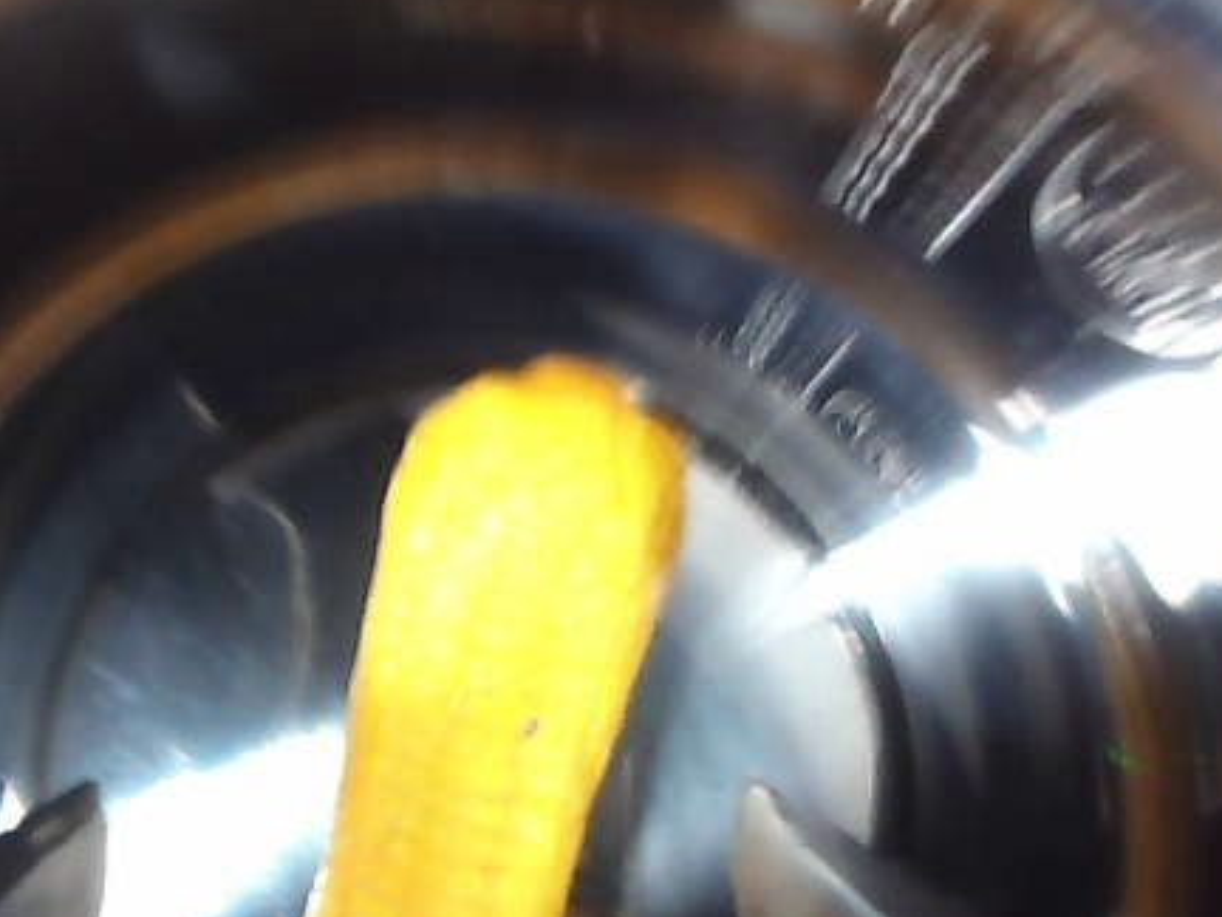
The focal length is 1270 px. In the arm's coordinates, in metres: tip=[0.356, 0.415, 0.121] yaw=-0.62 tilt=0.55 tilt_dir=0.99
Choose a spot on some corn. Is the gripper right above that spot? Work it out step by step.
Corn: at (485, 796)
Spot straight below the gripper: (425, 813)
Offset right in the image ≈ 0.007 m
Offset up in the image ≈ 0.002 m
Image right, in the arm's axes = (cos(yaw), sin(yaw)) = (cos(-0.62), sin(-0.62)) = (0.814, -0.581)
Image up, in the arm's axes = (-sin(yaw), cos(yaw)) = (0.581, 0.814)
Move = offset right · image right + offset up · image up = 0.007 · (0.814, -0.581) + 0.002 · (0.581, 0.814) = (0.007, -0.002) m
Goal = tip + move = (0.356, 0.415) + (0.007, -0.002) = (0.363, 0.413) m
Length of the move = √(0.007² + (-0.002)²) = 0.007 m
Lined up (within 0.02 m)? 0.007 < 0.02, so yes
